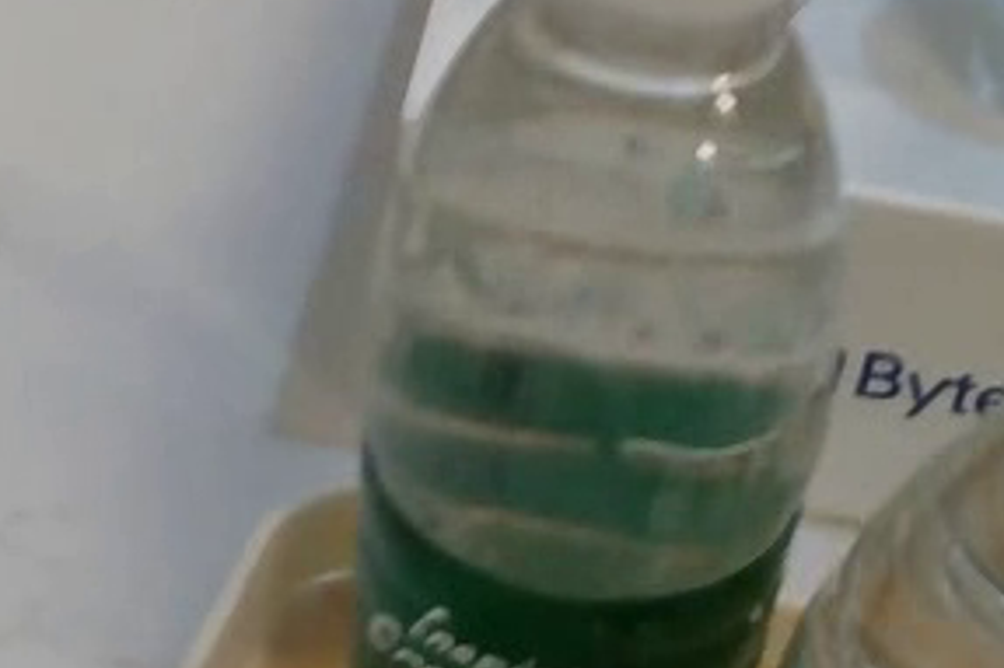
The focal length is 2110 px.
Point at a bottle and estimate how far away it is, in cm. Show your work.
Pixel: (610, 302)
Endpoints: (381, 318), (828, 382)
Span in the image = sqrt((828 - 381)**2 + (382 - 318)**2) = 452 px
True span ~ 5.4 cm
Depth = focal length * true span / span in the image = 2110 * 5.4 / 452 = 25.2 cm
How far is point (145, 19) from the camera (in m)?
0.49
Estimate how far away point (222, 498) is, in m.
0.40
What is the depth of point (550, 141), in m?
0.23
